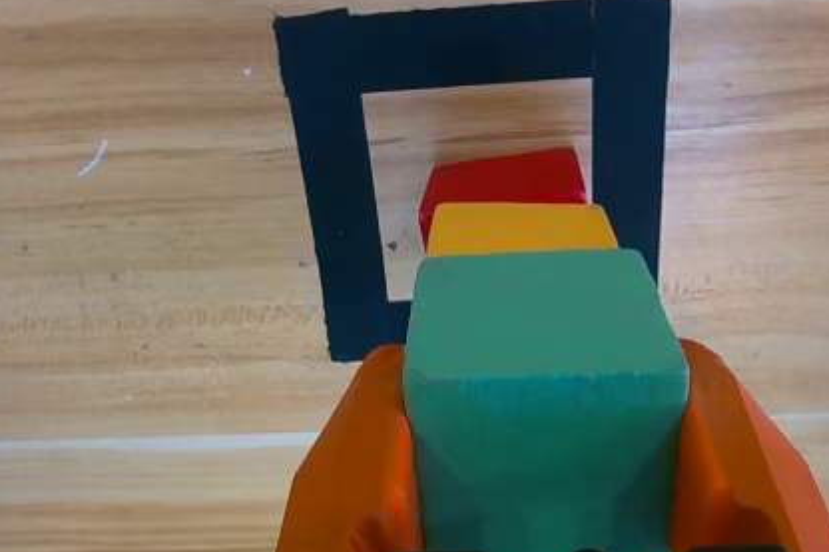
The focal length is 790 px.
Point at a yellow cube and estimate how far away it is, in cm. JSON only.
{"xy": [523, 228], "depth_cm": 16.2}
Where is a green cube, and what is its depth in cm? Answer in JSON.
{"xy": [545, 367], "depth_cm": 11.0}
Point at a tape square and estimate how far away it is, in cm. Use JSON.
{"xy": [630, 100], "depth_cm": 21.1}
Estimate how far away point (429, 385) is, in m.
0.109
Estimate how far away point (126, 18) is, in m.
0.205
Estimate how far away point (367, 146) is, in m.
0.219
